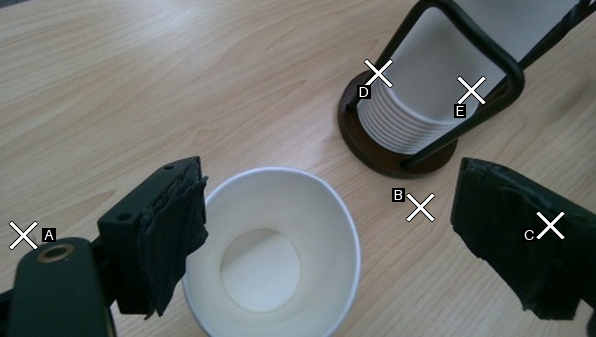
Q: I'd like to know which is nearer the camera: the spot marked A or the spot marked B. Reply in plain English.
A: I'd say the spot marked A.
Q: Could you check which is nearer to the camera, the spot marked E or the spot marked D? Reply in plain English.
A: Looks like the spot marked E.
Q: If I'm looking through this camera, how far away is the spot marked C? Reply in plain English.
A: 6.4 cm.
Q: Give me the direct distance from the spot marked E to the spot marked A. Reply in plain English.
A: It comes to 28.9 cm.
